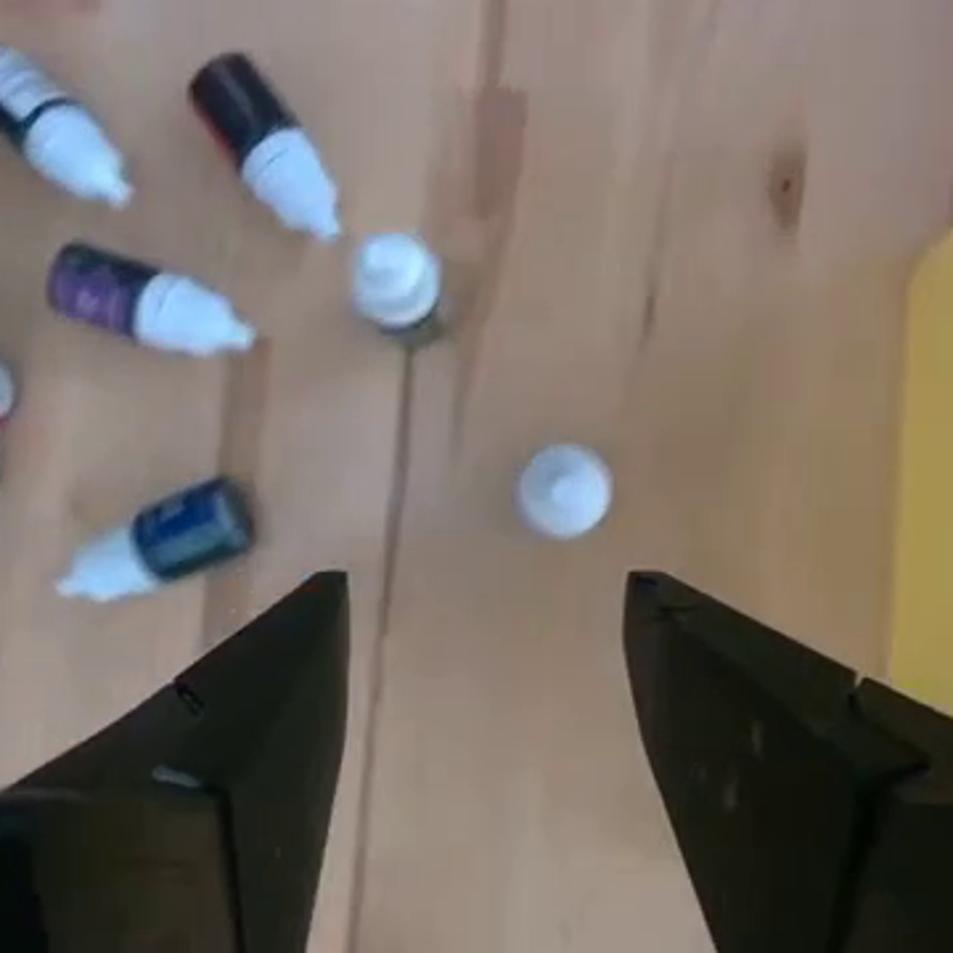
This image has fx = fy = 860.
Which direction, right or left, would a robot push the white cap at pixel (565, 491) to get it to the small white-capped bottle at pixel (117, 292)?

Left

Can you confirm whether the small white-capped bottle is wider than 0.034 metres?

No

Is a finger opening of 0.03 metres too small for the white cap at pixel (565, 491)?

No

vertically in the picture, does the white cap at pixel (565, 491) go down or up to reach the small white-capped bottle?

Up

